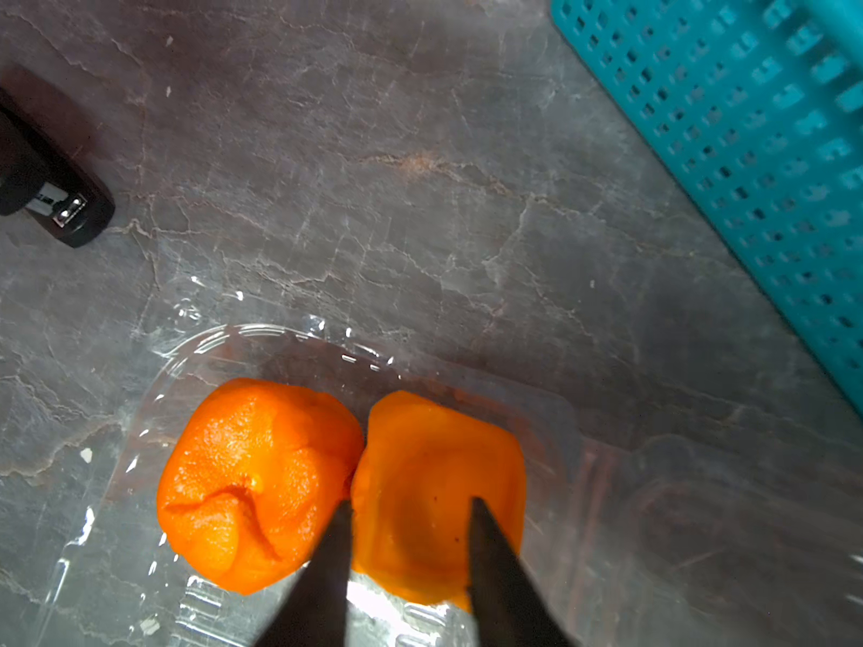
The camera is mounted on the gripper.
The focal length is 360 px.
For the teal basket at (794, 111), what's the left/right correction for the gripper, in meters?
right 0.127 meters
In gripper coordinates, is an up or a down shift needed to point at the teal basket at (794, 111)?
up
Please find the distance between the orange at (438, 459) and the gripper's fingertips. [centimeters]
2.6 centimeters
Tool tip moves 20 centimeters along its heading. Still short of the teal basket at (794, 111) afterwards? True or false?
false
